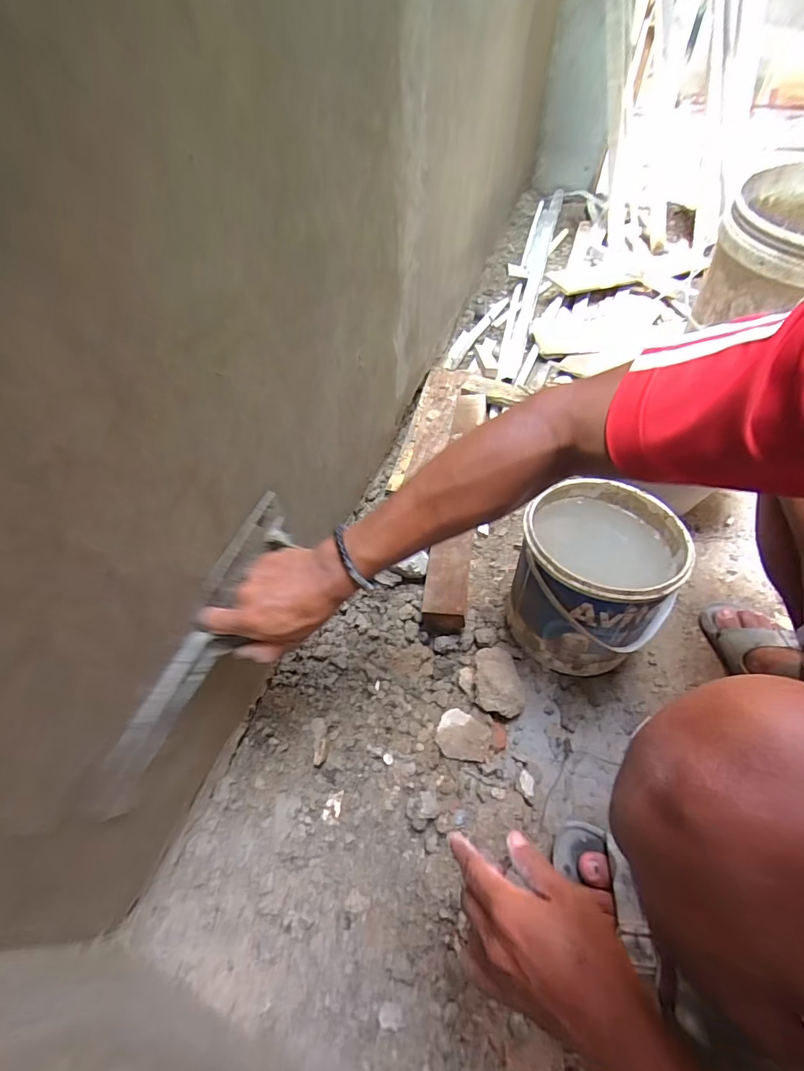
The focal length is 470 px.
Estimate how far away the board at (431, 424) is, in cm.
94.3
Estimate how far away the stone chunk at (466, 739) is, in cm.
57.0
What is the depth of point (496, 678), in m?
0.577
